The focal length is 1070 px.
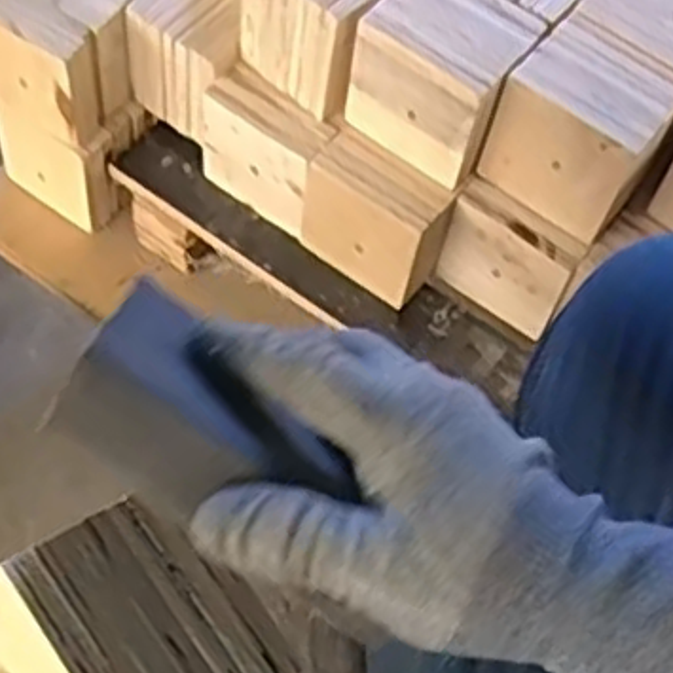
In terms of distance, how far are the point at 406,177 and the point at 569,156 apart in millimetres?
114

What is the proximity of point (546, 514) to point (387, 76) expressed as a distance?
0.406m

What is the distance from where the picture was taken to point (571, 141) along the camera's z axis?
2.126 feet

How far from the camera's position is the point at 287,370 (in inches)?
14.10

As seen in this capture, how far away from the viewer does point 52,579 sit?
1.178ft

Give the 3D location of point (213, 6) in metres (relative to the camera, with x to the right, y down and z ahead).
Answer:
(-0.085, -0.229, 0.756)

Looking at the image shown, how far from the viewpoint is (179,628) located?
374 mm

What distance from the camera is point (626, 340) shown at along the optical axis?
0.529 metres

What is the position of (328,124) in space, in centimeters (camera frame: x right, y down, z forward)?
(-0.5, -14.3, 73.0)

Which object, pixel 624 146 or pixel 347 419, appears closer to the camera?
pixel 347 419

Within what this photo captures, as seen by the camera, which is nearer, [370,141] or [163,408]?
[163,408]

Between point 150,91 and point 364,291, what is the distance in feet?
0.712

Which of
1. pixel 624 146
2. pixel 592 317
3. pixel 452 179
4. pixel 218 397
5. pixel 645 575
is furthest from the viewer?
pixel 452 179

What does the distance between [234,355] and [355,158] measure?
37.9 centimetres

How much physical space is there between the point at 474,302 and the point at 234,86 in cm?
22.8

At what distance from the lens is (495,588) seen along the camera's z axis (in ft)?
1.058

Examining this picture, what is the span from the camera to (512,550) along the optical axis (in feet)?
1.064

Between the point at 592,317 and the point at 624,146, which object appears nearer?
the point at 592,317

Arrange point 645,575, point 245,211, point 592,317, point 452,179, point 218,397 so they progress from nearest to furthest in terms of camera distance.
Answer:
point 645,575, point 218,397, point 592,317, point 452,179, point 245,211

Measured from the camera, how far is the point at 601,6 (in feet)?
2.248

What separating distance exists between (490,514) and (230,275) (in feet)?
1.717

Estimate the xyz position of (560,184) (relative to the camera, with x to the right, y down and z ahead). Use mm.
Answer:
(142, -96, 679)

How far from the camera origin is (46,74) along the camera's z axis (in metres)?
0.742
